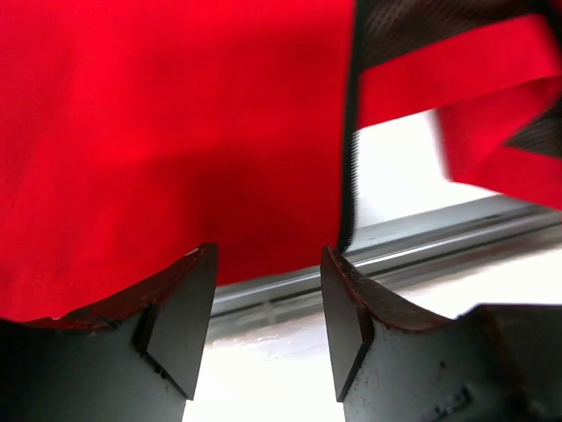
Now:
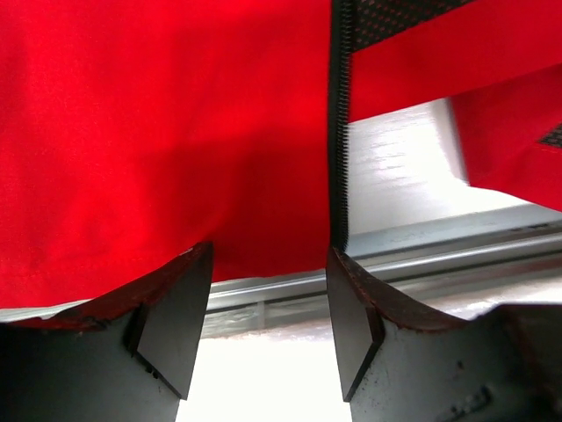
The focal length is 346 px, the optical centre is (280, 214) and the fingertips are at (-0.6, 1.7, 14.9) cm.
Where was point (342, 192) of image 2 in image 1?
[350, 191]
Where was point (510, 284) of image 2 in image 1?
[474, 267]
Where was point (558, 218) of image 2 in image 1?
[511, 208]
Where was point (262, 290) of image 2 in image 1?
[268, 289]
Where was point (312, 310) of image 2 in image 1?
[314, 304]
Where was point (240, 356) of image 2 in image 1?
[246, 356]
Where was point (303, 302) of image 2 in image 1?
[306, 298]
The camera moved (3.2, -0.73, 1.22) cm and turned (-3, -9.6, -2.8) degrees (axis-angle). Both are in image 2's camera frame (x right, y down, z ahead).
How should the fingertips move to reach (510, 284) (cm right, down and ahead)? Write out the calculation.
In image 1: (474, 267)
Lens distortion: small
Corrected for the turn = (474, 267) rotated by (3, 9.6, 2.8) degrees = (554, 266)
Parallax in x = 554 - 510 = 44 px
Pixels from centre = 554 - 280 = 274 px
Depth = (focal length * move right - pixels from centre * move ahead) / parallax = (346 * 3.2 - 274 * 1.22) / 44 = (1107.2 - 334.28) / 44 = 772.92 / 44 = 17.6 cm
Right of the camera = (x - centre x) * depth / focal length = (510 - 280) * 17.6 / 346 = 11.7 cm
Down from the camera = (y - centre y) * depth / focal length = (284 - 214) * 17.6 / 346 = 3.6 cm
From the fingertips = (right, down, depth) - fingertips = (11.7, 3.6, 17.6) - (-0.6, 1.7, 14.9) = (12.3, 1.9, 2.7) cm
Would the fingertips close on that exact spot? no
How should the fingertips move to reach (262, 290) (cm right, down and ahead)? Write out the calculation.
In image 1: (268, 289)
Lens distortion: small
Corrected for the turn = (268, 289) rotated by (3, 9.6, 2.8) degrees = (323, 271)
Parallax in x = 323 - 262 = 61 px
Pixels from centre = 323 - 280 = 43 px
Depth = (focal length * move right - pixels from centre * move ahead) / parallax = (346 * 3.2 - 43 * 1.22) / 61 = (1107.2 - 52.46) / 61 = 1054.74 / 61 = 17.3 cm
Right of the camera = (x - centre x) * depth / focal length = (262 - 280) * 17.3 / 346 = -0.9 cm
Down from the camera = (y - centre y) * depth / focal length = (290 - 214) * 17.3 / 346 = 3.8 cm
From the fingertips = (right, down, depth) - fingertips = (-0.9, 3.8, 17.3) - (-0.6, 1.7, 14.9) = (-0.3, 2.1, 2.4) cm
Would the fingertips close on that exact spot? no
